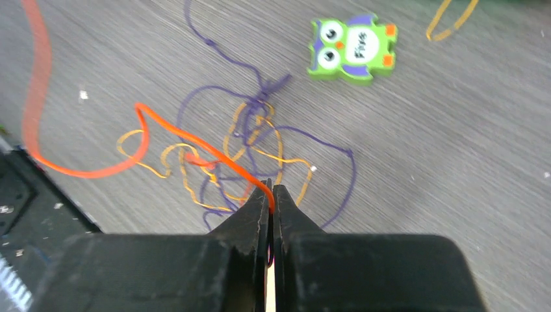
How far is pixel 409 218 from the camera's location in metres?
0.23

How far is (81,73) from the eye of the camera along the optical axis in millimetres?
323

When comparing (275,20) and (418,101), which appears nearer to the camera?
(418,101)

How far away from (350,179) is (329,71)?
94mm

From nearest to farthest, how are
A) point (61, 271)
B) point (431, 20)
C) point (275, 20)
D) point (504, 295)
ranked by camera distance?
point (61, 271) < point (504, 295) < point (431, 20) < point (275, 20)

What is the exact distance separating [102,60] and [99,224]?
0.18 meters

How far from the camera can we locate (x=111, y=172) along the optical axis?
0.996 feet

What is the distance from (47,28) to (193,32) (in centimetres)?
20.4

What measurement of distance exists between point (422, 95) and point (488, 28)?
0.07 m

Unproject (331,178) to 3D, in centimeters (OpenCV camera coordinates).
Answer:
(4.8, 1.9, 24.6)

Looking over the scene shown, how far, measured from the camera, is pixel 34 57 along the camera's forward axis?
0.34 m

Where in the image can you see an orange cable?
(195, 140)

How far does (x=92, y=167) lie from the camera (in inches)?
12.21

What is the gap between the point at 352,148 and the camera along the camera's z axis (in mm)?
243

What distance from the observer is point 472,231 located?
217 mm

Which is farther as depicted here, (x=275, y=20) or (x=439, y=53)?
(x=275, y=20)

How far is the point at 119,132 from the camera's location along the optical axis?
11.97 inches

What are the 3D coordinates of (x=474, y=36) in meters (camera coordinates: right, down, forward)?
(0.160, -0.098, 0.225)
